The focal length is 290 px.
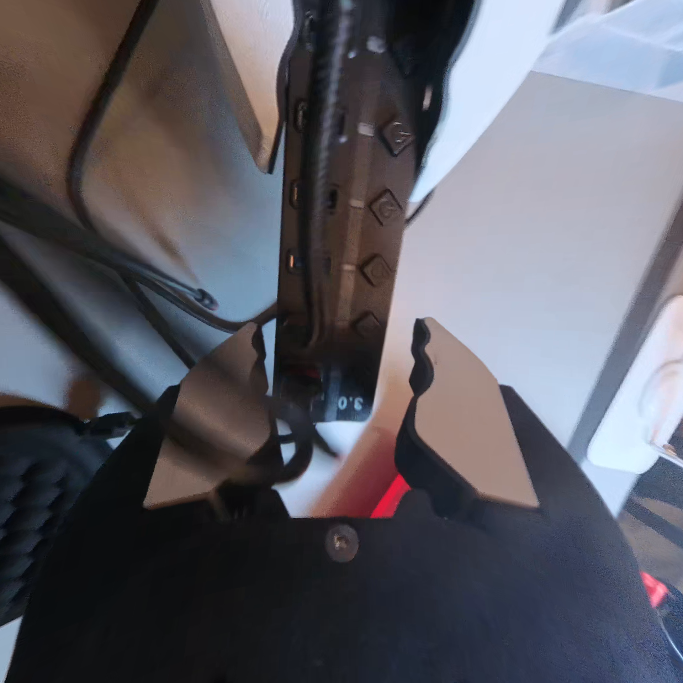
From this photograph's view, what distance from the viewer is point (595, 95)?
227 mm

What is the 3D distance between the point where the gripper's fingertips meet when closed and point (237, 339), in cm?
5.2

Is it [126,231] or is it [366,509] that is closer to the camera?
[126,231]

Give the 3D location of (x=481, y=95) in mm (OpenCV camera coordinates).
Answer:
(41, -73, 85)

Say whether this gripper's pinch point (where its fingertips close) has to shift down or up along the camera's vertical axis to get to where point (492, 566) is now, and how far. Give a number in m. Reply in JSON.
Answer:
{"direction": "down", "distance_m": 0.045}

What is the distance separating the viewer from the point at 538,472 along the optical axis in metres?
0.065

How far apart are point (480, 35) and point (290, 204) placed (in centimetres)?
6.7

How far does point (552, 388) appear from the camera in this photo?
30.6 centimetres

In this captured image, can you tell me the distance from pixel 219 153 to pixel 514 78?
14.2 cm

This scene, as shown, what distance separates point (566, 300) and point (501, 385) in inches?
10.19

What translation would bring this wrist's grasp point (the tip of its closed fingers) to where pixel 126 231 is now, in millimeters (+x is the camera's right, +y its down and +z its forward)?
(-115, -51, 10)

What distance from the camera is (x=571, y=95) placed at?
0.220 meters

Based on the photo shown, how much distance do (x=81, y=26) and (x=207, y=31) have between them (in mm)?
54

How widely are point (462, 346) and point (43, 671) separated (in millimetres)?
118

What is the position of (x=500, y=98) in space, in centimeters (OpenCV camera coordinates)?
(4.8, -7.3, 8.6)

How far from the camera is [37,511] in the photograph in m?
0.160

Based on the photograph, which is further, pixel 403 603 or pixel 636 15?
pixel 636 15

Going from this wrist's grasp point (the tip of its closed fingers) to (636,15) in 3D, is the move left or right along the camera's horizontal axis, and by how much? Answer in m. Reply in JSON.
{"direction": "right", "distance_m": 0.155}

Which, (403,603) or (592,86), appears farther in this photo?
(592,86)

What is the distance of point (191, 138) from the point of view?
152mm

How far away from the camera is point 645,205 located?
10.94 inches

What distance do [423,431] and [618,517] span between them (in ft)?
10.066

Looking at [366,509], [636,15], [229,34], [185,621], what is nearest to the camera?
[185,621]

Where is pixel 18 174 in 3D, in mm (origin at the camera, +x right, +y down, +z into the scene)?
(-152, -79, 135)

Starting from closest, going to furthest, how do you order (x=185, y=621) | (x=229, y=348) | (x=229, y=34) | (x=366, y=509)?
(x=185, y=621) → (x=229, y=34) → (x=229, y=348) → (x=366, y=509)

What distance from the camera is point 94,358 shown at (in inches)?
6.49

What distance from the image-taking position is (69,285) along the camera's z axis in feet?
0.500
